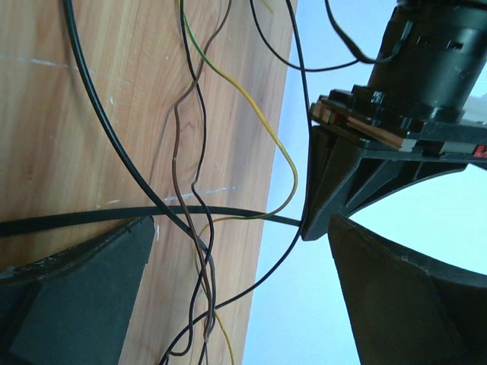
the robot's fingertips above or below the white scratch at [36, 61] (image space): below
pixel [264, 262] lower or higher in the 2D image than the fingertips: lower
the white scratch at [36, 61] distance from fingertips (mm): 99
